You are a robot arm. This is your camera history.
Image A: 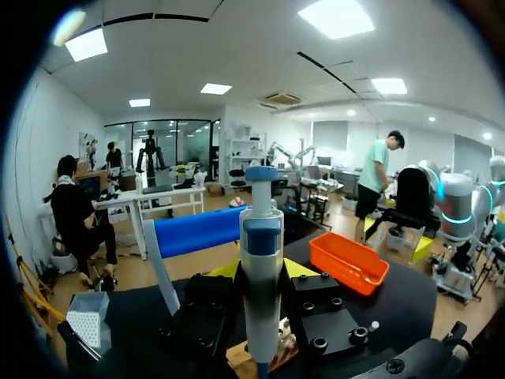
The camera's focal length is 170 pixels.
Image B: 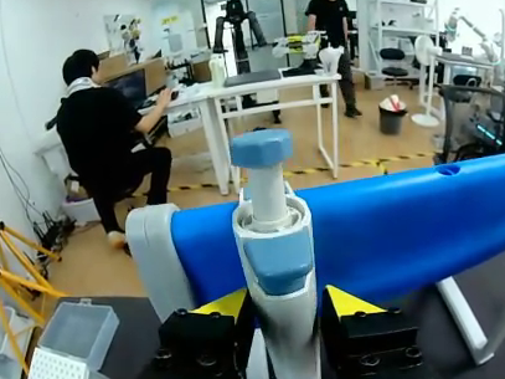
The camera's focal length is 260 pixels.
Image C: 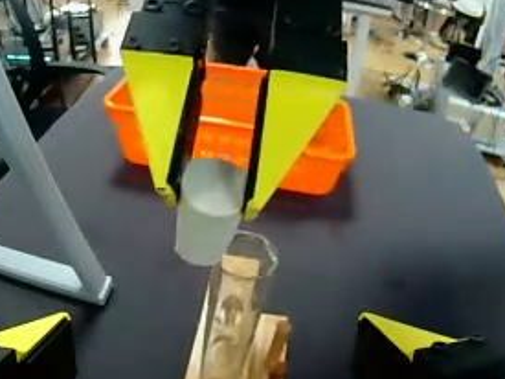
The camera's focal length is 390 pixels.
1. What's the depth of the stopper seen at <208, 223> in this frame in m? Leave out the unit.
0.1
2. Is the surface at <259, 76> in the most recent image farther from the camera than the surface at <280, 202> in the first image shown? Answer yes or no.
no
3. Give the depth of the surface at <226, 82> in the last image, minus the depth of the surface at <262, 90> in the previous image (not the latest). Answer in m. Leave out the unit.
-0.9
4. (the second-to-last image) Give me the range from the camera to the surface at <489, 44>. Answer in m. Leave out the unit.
1.4
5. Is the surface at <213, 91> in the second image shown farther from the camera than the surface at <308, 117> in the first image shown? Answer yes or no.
no
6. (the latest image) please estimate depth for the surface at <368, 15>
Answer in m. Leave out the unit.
1.5
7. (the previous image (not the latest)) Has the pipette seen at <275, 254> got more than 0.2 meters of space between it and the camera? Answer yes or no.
no
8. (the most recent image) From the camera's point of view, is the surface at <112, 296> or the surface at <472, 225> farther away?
surface at <472, 225>
